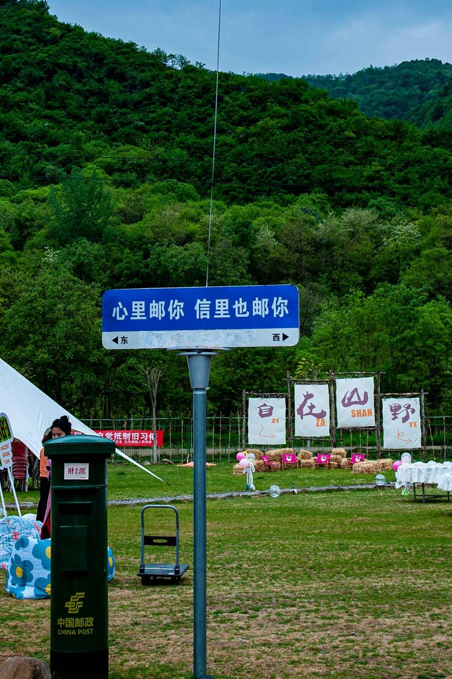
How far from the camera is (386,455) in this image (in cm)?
3422

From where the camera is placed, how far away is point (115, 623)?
8.57m

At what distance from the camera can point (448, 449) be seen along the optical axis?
39265 millimetres

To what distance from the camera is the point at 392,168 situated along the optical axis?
7043 centimetres

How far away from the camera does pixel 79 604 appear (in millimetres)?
6297

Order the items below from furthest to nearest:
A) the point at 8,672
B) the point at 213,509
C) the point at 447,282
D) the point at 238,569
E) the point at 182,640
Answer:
the point at 447,282 > the point at 213,509 > the point at 238,569 > the point at 182,640 > the point at 8,672

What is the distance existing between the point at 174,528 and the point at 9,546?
195 inches

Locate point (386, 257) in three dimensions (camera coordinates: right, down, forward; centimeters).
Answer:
(912, -473, 6254)

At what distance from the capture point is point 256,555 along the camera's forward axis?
12.6 metres

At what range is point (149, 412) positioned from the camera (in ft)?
155

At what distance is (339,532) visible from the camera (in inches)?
601

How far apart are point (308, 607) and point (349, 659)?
1.95m

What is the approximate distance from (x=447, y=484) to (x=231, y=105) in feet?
134

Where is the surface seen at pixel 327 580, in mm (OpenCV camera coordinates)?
(952, 2261, 10734)

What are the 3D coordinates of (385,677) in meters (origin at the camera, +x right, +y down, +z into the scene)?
(0.94, 1.99, 6.80)

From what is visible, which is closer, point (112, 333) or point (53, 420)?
point (112, 333)

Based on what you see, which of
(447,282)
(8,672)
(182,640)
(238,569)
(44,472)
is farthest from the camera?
(447,282)

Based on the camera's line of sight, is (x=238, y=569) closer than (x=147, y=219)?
Yes

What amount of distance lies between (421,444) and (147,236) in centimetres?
3611

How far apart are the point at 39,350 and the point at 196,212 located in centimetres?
3163

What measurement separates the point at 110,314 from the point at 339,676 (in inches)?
101

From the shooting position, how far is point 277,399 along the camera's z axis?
104 feet

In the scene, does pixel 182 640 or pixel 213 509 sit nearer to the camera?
pixel 182 640
